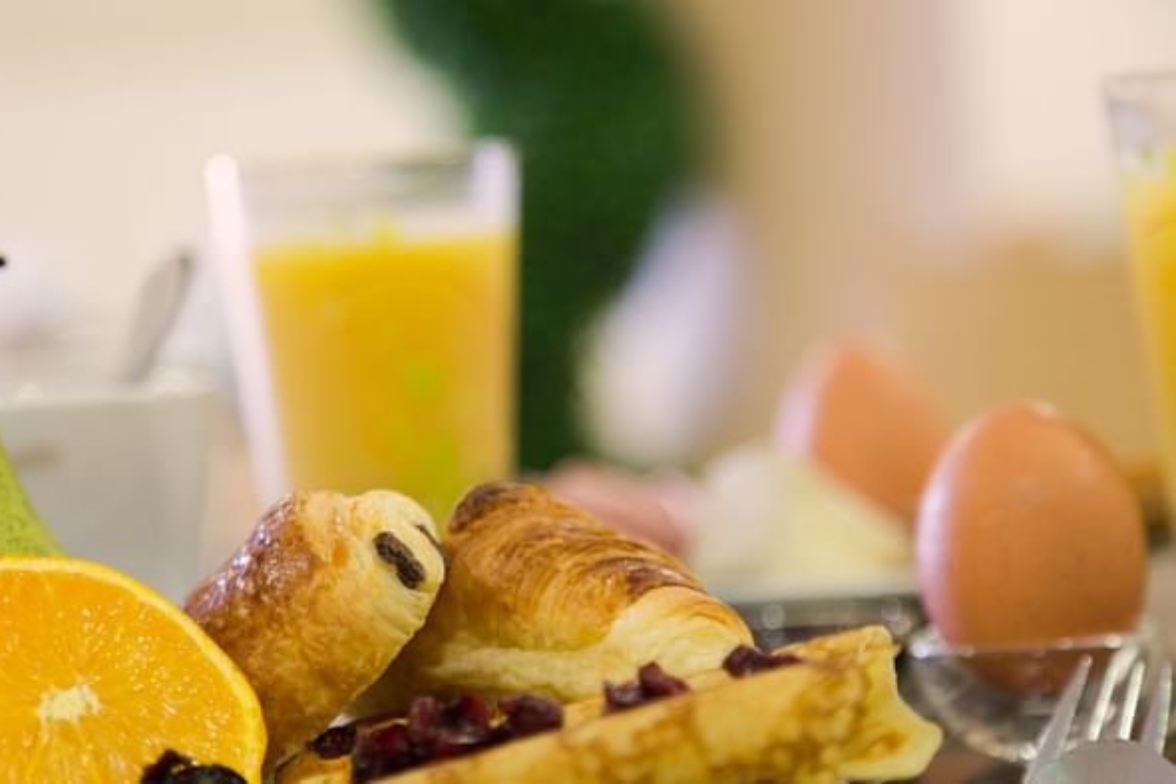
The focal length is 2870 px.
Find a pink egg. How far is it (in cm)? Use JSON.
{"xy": [862, 424], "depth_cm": 83.5}
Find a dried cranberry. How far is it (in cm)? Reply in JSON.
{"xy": [643, 689], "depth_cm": 48.4}
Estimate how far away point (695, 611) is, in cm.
50.9
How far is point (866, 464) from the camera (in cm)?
83.3
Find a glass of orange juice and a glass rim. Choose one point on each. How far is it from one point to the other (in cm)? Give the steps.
Glass of orange juice: pixel (373, 321), depth ~ 78.9 cm
Glass rim: pixel (371, 160), depth ~ 78.4 cm
Offset in the image plane ~ 4.4 cm
Depth offset = 78.9 - 78.4 = 0.5 cm
Distance = sqrt(offset in the image plane**2 + depth offset**2) = sqrt(4.4**2 + 0.5**2) = 4.4 cm
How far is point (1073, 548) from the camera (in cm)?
60.8
